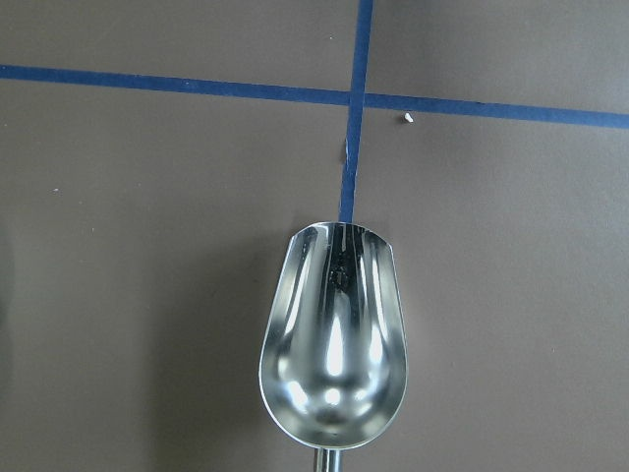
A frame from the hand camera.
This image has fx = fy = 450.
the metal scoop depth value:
30.6 centimetres
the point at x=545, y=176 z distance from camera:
32.6 centimetres
